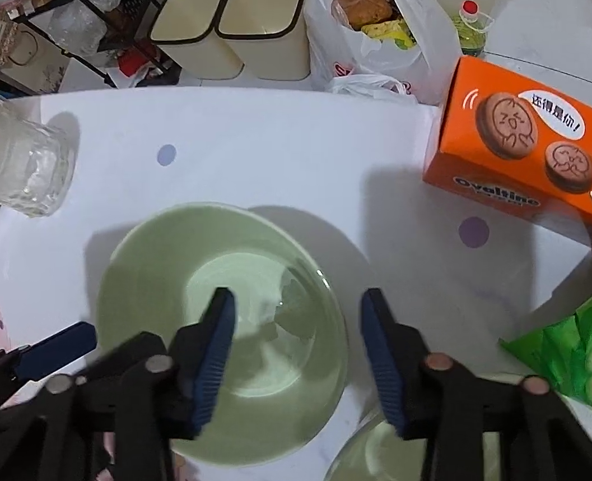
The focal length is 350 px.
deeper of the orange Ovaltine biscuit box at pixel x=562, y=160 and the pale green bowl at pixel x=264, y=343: the pale green bowl
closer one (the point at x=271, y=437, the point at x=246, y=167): the point at x=271, y=437
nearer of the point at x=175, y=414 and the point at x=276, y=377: the point at x=175, y=414
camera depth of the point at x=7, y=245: 0.254 meters
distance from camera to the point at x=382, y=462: 0.164 meters
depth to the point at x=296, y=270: 0.179 meters
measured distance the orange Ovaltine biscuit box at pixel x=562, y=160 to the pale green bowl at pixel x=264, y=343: 0.172 meters
